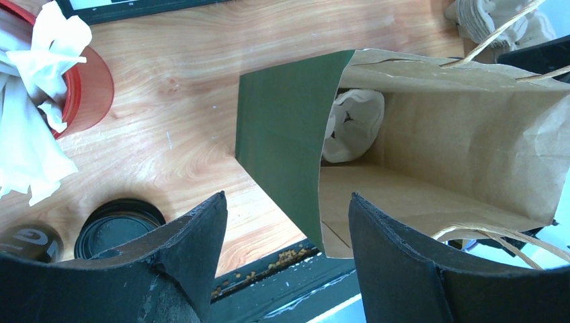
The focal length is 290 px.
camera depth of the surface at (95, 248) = 309 millimetres.
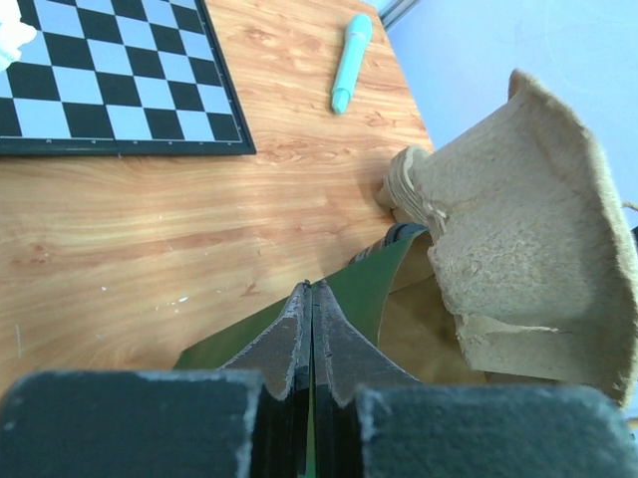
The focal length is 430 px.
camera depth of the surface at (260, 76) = 583 millimetres.
